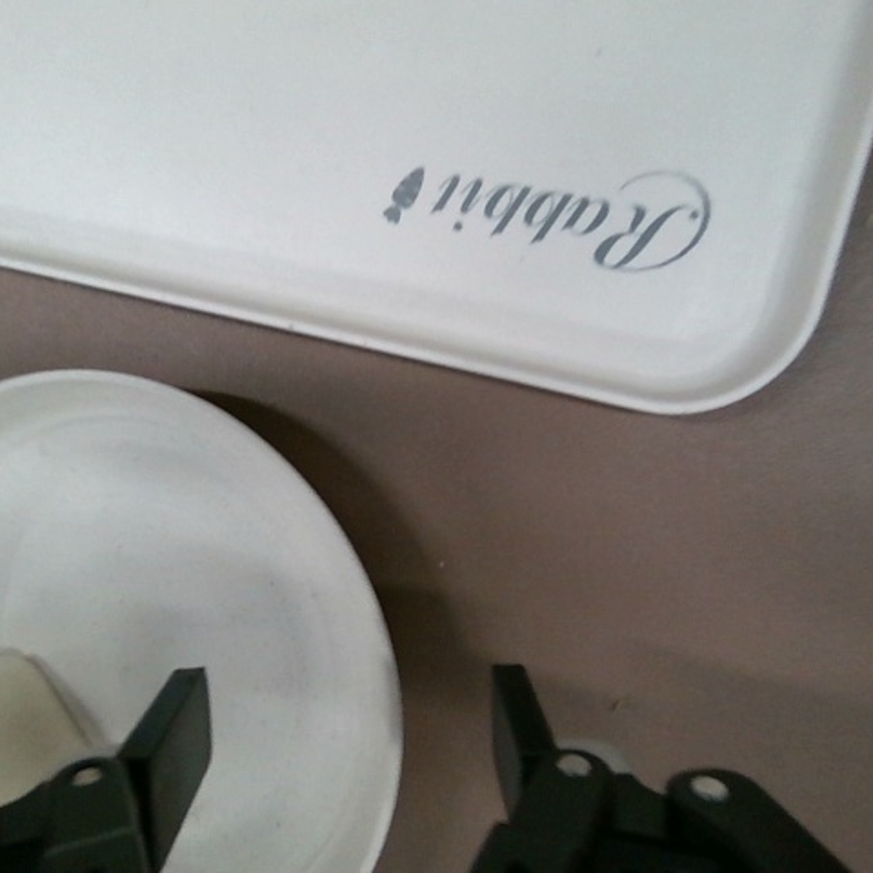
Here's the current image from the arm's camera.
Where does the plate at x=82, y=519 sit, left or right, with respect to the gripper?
left
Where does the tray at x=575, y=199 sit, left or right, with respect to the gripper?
right
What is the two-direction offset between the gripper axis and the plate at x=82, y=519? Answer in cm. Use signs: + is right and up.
[-9.2, 2.5]
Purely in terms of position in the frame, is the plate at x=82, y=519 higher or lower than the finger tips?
Higher.
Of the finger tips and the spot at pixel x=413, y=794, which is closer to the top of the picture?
The finger tips.
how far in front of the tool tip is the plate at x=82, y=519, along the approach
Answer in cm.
7.2
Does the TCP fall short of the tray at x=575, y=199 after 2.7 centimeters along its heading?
Yes.
